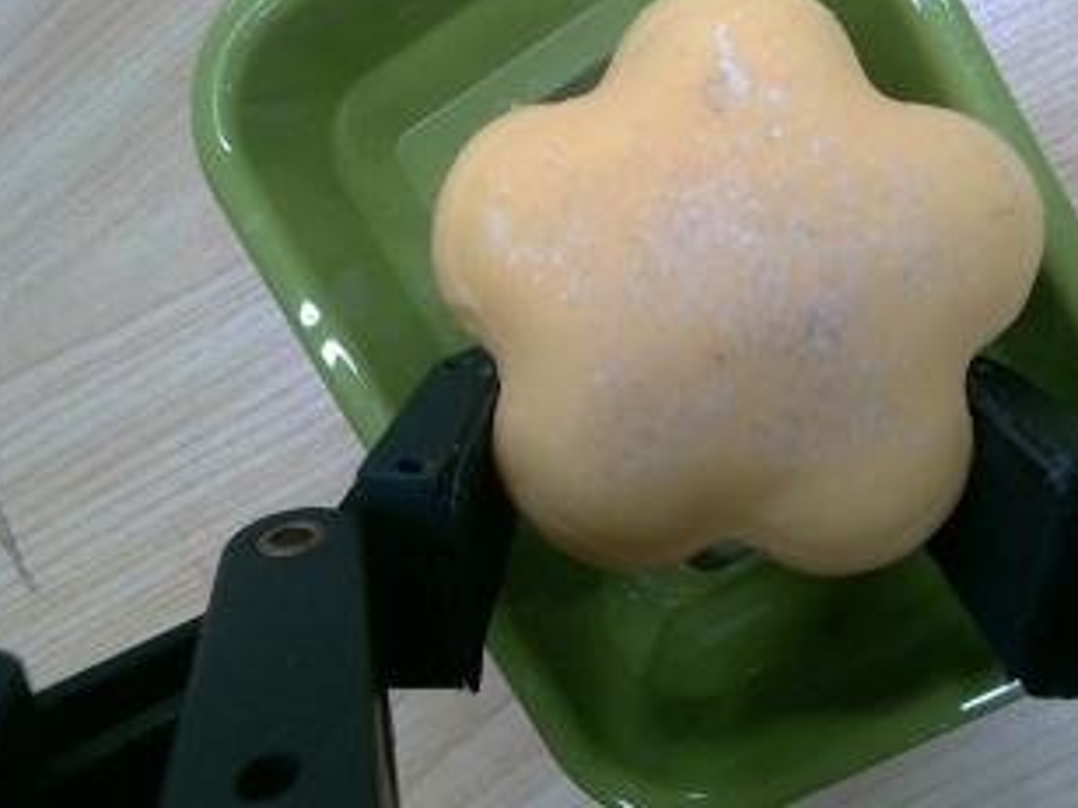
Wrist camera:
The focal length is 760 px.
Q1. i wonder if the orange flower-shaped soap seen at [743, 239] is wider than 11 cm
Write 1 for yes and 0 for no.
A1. 0

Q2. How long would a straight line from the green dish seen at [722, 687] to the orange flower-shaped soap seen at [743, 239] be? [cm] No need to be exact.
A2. I get 8 cm.

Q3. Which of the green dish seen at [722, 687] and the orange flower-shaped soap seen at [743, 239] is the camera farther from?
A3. The green dish, by depth.

